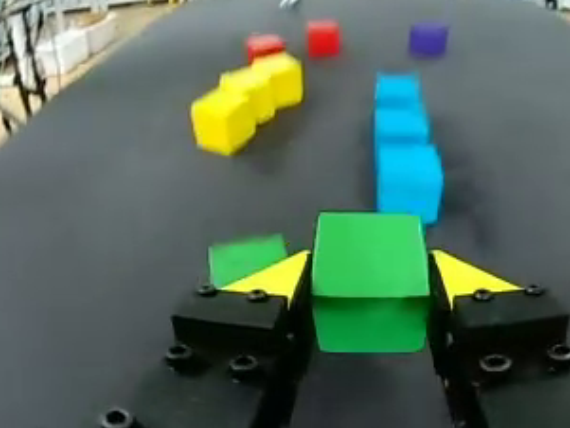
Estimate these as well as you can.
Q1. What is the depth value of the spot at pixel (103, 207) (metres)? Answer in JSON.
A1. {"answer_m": 0.233}

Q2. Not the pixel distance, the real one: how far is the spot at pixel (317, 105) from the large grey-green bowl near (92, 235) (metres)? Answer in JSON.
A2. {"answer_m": null}

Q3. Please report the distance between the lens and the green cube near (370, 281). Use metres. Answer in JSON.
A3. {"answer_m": 0.095}

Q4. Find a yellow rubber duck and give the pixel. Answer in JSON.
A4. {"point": null}

